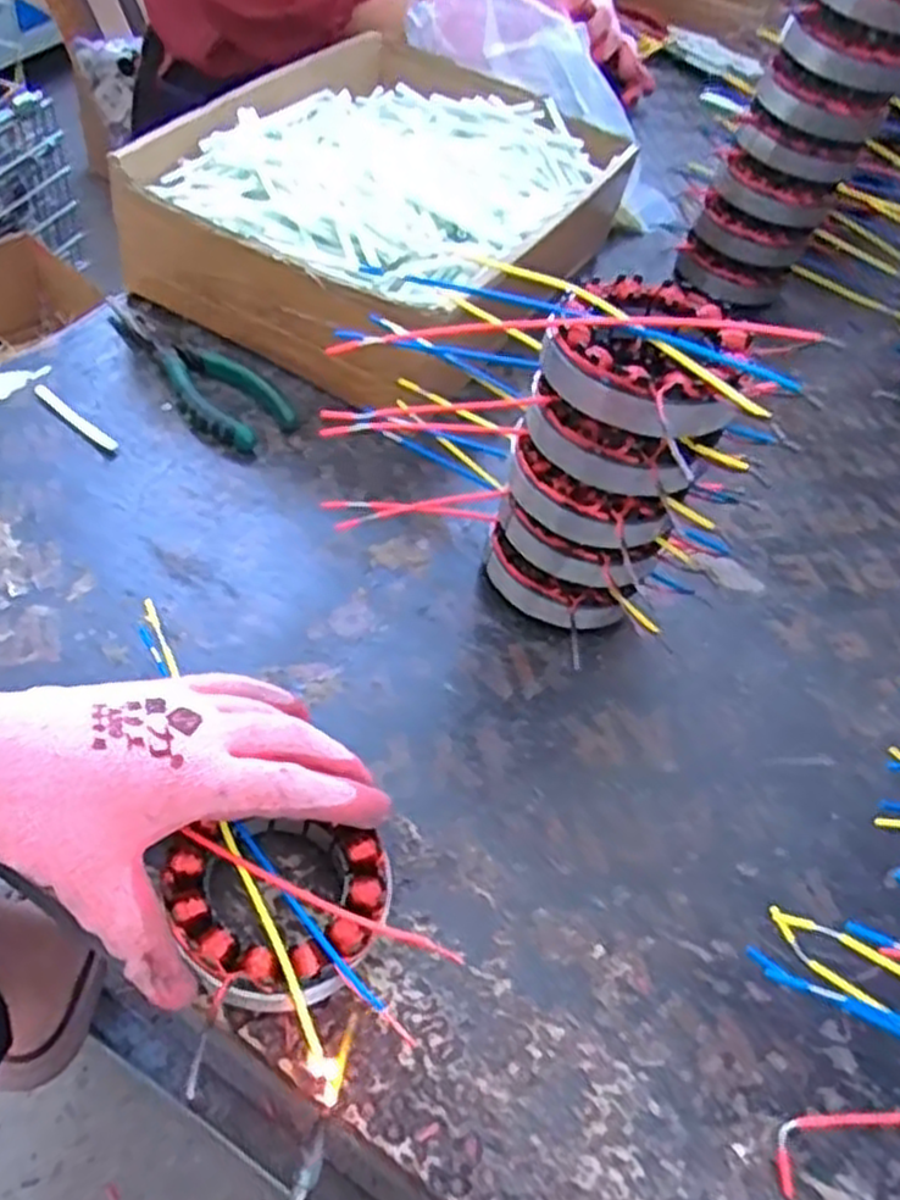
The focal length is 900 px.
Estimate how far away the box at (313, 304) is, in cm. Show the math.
Edge pixels: (124, 277), (633, 150)
True size ~ 36.8 cm
Apparent size = sqrt((633 - 124)**2 + (277 - 150)**2) = 525 px
Depth = focal length * true size / apparent size = 900 * 36.8 / 525 = 63.1 cm
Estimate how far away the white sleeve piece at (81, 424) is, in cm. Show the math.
Edge pixels: (34, 387), (117, 453)
True size ~ 6.3 cm
Apparent size = sqrt((117 - 34)**2 + (453 - 387)**2) = 106 px
Depth = focal length * true size / apparent size = 900 * 6.3 / 106 = 53.5 cm
